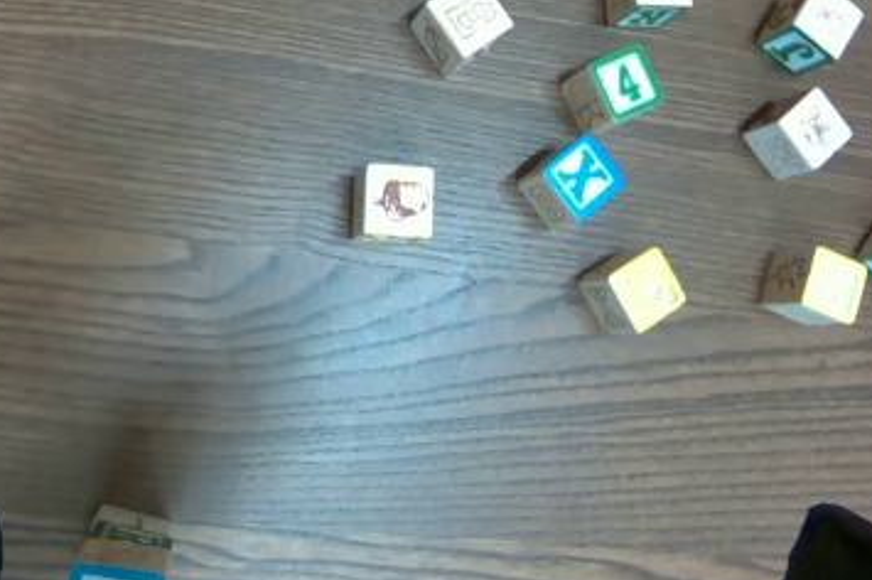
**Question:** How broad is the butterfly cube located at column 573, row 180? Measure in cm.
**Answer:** 4.2 centimetres

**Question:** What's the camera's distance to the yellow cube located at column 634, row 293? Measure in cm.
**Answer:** 36.1 centimetres

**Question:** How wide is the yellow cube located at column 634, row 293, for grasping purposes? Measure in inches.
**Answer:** 1.6 inches

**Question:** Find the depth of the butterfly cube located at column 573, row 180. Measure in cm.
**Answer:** 36.0 centimetres

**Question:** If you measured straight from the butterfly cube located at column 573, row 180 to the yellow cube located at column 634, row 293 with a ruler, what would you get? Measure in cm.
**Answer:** 5.8 centimetres

